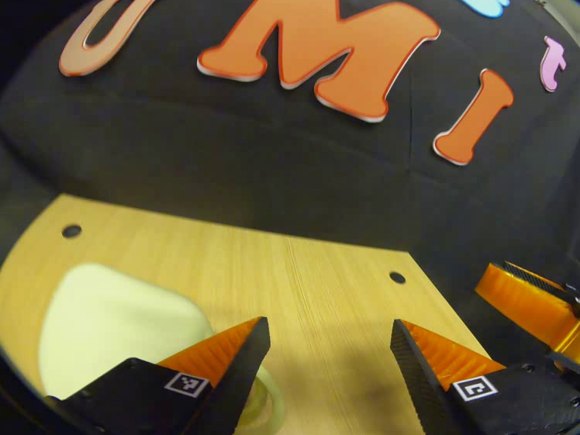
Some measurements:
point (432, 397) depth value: 2.5 inches.
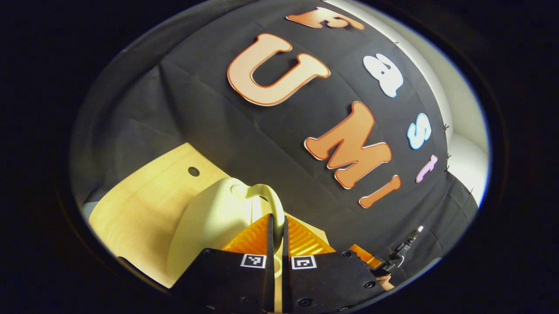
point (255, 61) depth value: 14.8 inches.
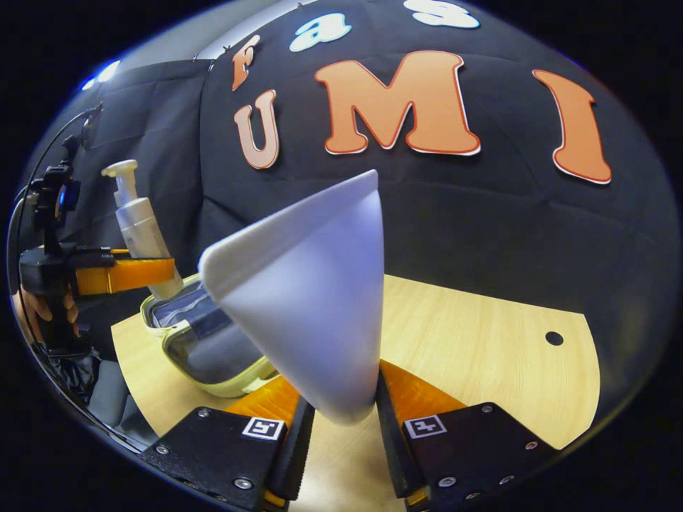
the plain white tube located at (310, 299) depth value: 2.5 inches.
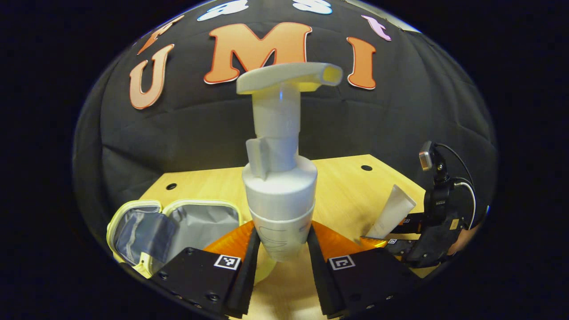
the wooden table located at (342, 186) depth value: 19.3 inches.
